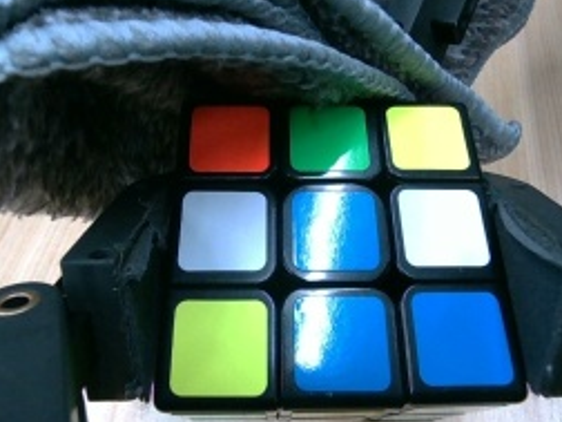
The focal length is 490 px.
How far apart, point to point, are the puzzle cube near [337, 257] and the cloth near [97, 52]?
A: 8.5 centimetres B: 5.2 centimetres
Answer: B
What's the puzzle cube near [337, 257]'s width?
A: 3.8 centimetres B: 5.9 centimetres C: 9.0 centimetres D: 2.5 centimetres
Answer: B
what depth is the puzzle cube near [337, 257] at
A: 8.7 centimetres B: 18.1 centimetres
Answer: A
In this picture, how far from the camera is the cloth near [97, 52]?
A: 14.0 centimetres B: 7.3 centimetres
Answer: B
